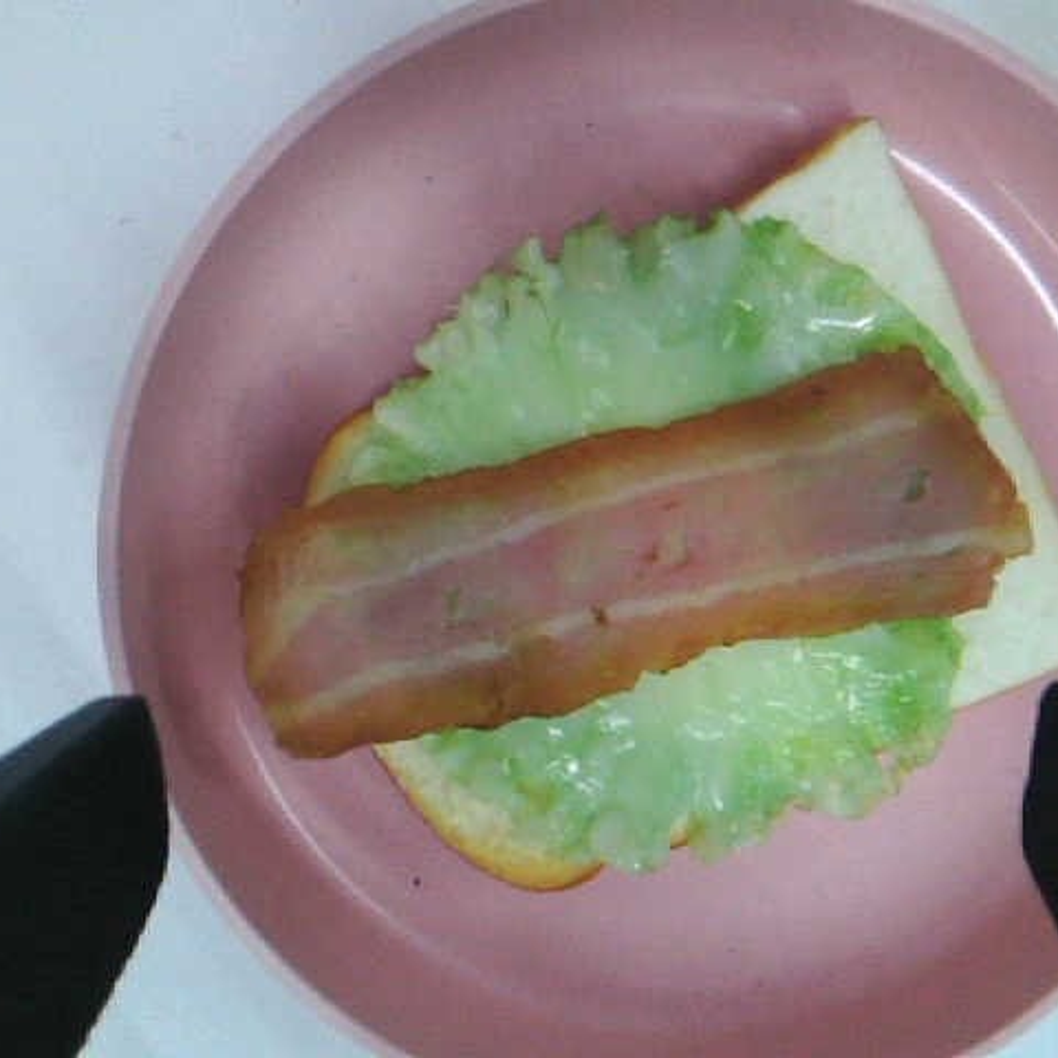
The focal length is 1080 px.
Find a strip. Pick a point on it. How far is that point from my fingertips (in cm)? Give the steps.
Where the fingertips would meet: at (594, 766), depth ≈ 12.1 cm
Strip: at (483, 596), depth ≈ 16.7 cm
Forward = object depth − fingertip depth = 16.7 − 12.1 = 4.6 cm
Right of the fingertips ≈ -1.7 cm
Down from the fingertips ≈ -1.4 cm
Total distance = √(forward² + right² + down²) = √(4.6² + (-1.7)² + (-1.4)²) = 5.1 cm
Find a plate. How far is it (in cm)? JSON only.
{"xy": [891, 935], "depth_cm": 22.1}
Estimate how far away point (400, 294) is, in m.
0.211
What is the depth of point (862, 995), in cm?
21.7
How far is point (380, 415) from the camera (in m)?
0.189
